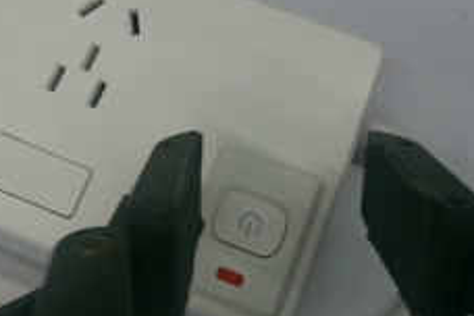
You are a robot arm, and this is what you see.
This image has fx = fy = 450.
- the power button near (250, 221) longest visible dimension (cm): 2
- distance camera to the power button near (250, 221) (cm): 11
